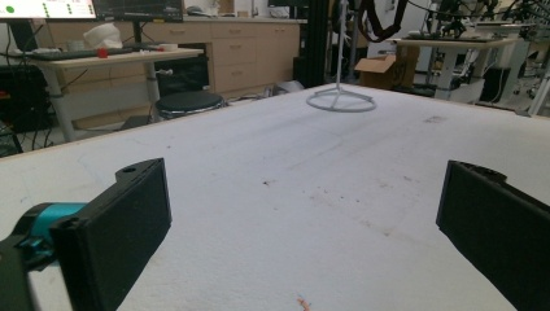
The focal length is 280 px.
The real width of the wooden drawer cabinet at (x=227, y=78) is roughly 23.7 cm.
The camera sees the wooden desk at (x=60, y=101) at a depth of 150.7 cm.
